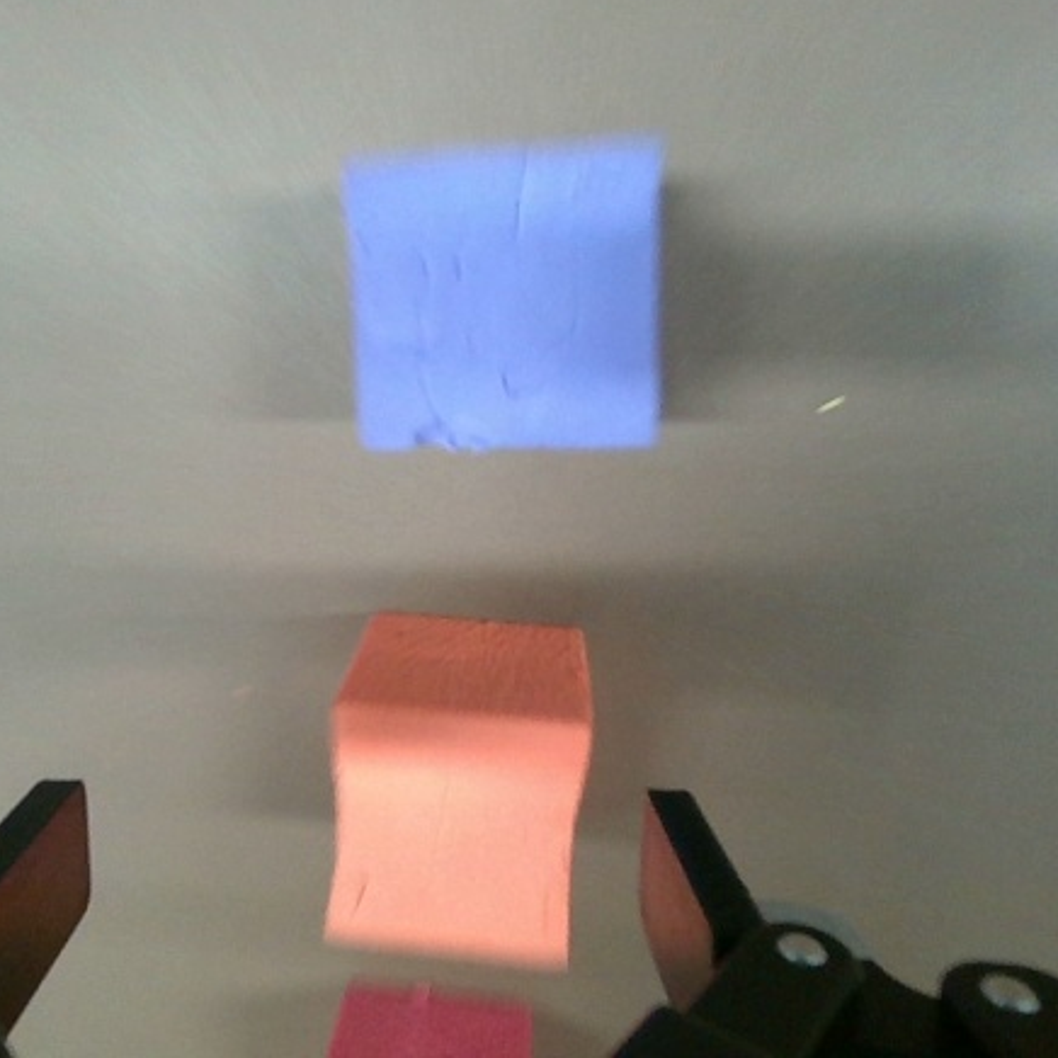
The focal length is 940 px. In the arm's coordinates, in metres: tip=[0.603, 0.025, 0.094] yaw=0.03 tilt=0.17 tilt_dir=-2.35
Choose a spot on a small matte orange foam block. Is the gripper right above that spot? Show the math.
Small matte orange foam block: pixel (457, 717)
Going straight down, the gripper lands at: (405, 716)
Offset right in the picture ≈ 0.011 m
Offset up in the picture ≈ 0.000 m
Picture right, in the arm's axes = (cos(yaw), sin(yaw)) = (cos(0.03), sin(0.03)) = (1.000, 0.030)
Picture up, in the arm's axes = (-sin(yaw), cos(yaw)) = (-0.030, 1.000)
Move = offset right × picture right + offset up × picture up = 0.011 × (1.000, 0.030) + 0.000 × (-0.030, 1.000) = (0.011, 0.000) m
New position = tip + move = (0.603, 0.025) + (0.011, 0.000) = (0.614, 0.025) m
Distance to move = √(0.011² + 0.000²) = 0.011 m
Lined up (within 0.02 m)? 0.011 < 0.02, so yes
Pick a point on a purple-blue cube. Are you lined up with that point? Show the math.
Purple-blue cube: pixel (505, 263)
Going straight down, the gripper lands at: (405, 716)
Offset right in the picture ≈ 0.023 m
Offset up in the picture ≈ 0.098 m
Picture right, in the arm's axes = (cos(yaw), sin(yaw)) = (cos(0.03), sin(0.03)) = (1.000, 0.030)
Picture up, in the arm's axes = (-sin(yaw), cos(yaw)) = (-0.030, 1.000)
Move = offset right × picture right + offset up × picture up = 0.023 × (1.000, 0.030) + 0.098 × (-0.030, 1.000) = (0.020, 0.099) m
New position = tip + move = (0.603, 0.025) + (0.020, 0.099) = (0.623, 0.124) m
Distance to move = √(0.020² + 0.099²) = 0.101 m
Lined up (within 0.02 m)? 0.101 ≥ 0.02, so no
